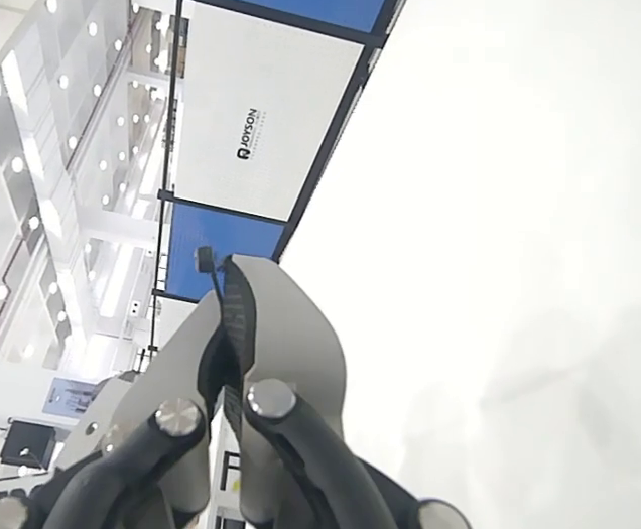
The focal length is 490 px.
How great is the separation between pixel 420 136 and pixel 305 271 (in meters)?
0.25

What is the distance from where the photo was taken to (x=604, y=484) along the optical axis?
0.495 feet

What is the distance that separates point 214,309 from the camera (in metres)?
0.12

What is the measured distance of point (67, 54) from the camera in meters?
6.38

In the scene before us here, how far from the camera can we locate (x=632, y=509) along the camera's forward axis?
5.55 inches

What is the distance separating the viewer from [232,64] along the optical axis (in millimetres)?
2406

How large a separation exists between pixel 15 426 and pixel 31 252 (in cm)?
292.1

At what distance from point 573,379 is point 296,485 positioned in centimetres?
12.7

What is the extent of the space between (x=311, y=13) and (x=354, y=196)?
212.3 centimetres

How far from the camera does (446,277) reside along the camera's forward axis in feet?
0.86

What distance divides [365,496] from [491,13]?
11.34 inches

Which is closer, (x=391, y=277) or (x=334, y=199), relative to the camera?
(x=391, y=277)

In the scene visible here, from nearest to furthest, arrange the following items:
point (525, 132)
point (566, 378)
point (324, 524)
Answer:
point (324, 524), point (566, 378), point (525, 132)

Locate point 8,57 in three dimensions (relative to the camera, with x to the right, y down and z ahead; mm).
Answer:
(-3717, -2490, 5008)

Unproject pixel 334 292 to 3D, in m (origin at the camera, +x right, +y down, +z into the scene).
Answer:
(0.010, 0.028, 0.435)

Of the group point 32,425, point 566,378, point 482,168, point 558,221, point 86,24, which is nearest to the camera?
point 566,378

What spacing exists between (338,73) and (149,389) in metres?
2.58

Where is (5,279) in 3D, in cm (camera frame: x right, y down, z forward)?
(-455.6, 20.7, 587.8)

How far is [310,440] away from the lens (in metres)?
0.08

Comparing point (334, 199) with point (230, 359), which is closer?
point (230, 359)

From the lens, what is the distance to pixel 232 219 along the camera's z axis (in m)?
3.22

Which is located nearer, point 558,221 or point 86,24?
point 558,221

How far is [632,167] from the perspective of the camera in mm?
175
